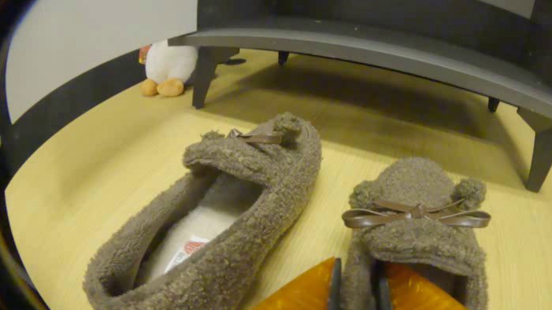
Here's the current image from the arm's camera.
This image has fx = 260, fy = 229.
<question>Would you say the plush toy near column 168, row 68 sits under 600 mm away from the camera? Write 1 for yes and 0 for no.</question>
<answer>1</answer>
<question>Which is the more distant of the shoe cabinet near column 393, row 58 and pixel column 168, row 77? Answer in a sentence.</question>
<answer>Seen from the camera, of the shoe cabinet near column 393, row 58 and pixel column 168, row 77 the further one is pixel column 168, row 77.</answer>
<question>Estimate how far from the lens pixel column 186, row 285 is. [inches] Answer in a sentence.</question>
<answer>Relative to the camera, pixel column 186, row 285 sits at a depth of 4.0 in.</answer>
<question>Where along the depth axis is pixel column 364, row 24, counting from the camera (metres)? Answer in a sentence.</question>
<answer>Looking through the camera, pixel column 364, row 24 is about 0.359 m away.</answer>
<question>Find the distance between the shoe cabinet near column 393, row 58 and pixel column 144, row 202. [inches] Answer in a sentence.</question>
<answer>The estimated distance from pixel column 144, row 202 to the shoe cabinet near column 393, row 58 is 10.8 in.</answer>
